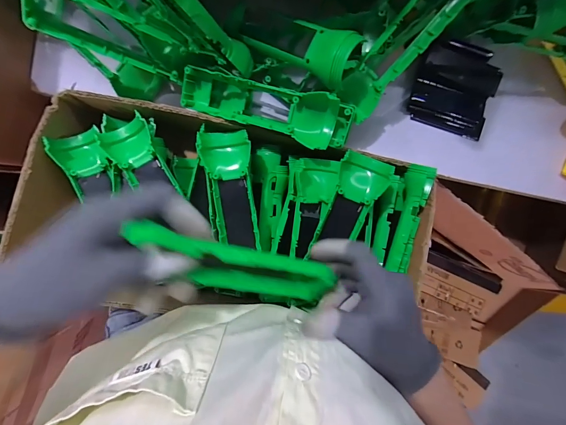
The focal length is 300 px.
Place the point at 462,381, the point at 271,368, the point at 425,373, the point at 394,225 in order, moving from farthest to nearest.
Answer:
the point at 462,381
the point at 394,225
the point at 425,373
the point at 271,368

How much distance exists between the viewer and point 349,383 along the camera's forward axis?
209 millimetres

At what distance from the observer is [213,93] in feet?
1.106

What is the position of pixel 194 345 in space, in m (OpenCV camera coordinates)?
(-0.064, 0.097, 0.214)

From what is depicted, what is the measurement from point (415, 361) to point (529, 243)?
466mm

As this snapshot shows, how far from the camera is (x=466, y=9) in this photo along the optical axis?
1.094 ft

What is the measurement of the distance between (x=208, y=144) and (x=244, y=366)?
8.24 inches

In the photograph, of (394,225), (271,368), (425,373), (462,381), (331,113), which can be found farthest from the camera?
(462,381)

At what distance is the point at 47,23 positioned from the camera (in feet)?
0.834

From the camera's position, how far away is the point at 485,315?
1.035 m

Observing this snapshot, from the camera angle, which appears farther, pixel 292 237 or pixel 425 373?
pixel 292 237

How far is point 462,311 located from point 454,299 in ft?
0.099

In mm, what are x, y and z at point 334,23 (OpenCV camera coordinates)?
(53, -192, 301)

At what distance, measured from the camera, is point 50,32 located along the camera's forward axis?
256 mm

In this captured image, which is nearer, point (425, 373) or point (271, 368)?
point (271, 368)

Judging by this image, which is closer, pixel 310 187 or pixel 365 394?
pixel 365 394

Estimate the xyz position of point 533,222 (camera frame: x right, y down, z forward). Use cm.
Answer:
(44.9, 1.9, 53.1)

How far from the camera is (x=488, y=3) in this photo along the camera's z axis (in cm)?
32.7

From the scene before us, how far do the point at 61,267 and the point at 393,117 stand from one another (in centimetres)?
35.5

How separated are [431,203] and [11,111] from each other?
483mm

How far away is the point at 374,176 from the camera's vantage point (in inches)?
11.66

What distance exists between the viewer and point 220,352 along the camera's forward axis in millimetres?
212

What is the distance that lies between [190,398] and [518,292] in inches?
42.33
